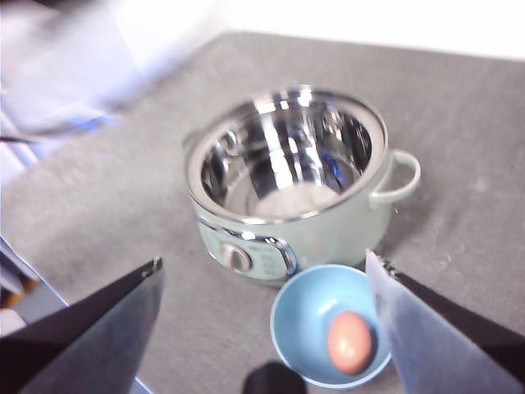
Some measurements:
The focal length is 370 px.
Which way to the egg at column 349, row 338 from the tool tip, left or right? Right
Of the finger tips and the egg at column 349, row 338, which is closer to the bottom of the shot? The egg at column 349, row 338
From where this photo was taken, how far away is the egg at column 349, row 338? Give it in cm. 35.5 cm
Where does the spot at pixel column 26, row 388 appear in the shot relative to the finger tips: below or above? Below
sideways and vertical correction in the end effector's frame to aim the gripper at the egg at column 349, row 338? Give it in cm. 7.7 cm right, 18.3 cm down
